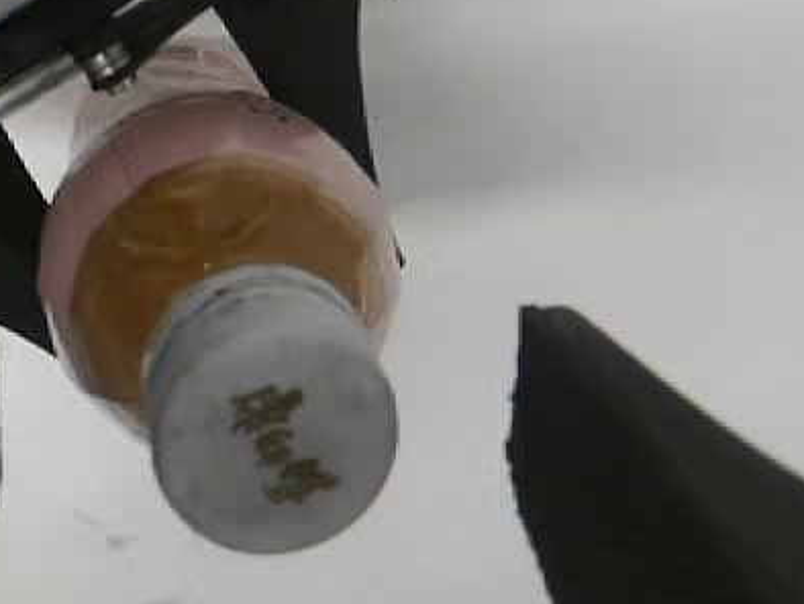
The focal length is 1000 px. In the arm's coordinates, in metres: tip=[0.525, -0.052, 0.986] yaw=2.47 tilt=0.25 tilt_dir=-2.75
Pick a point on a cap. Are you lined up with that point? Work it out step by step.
Cap: pixel (272, 409)
Going straight down, the gripper lands at: (264, 386)
Offset right in the image ~ -0.001 m
Offset up in the image ~ 0.001 m
Image right, in the arm's axes = (cos(yaw), sin(yaw)) = (cos(2.47), sin(2.47)) = (-0.783, 0.622)
Image up, in the arm's axes = (-sin(yaw), cos(yaw)) = (-0.622, -0.783)
Move = offset right * image right + offset up * image up = -0.001 * (-0.783, 0.622) + 0.001 * (-0.622, -0.783) = (0.000, -0.001) m
Target = tip + move = (0.525, -0.052) + (0.000, -0.001) = (0.525, -0.053) m
Distance to move = sqrt(0.000**2 + (-0.001)**2) = 0.001 m
Lined up (within 0.02 m)? 0.001 < 0.02, so yes
